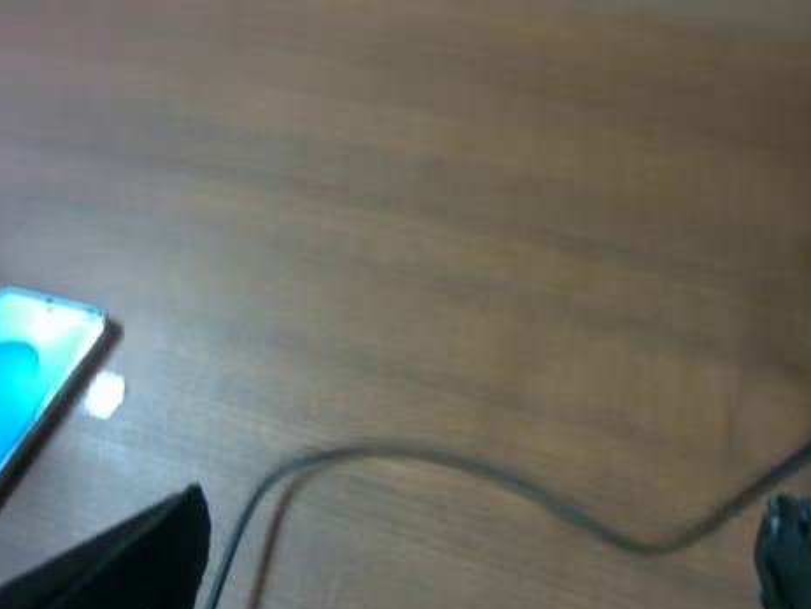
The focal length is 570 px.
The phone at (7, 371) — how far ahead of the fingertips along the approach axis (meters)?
0.166 meters.
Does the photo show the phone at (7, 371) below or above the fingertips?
Above.
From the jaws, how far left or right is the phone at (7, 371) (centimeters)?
Left by 23.5 centimeters.
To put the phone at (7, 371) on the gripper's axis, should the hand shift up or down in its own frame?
Down.
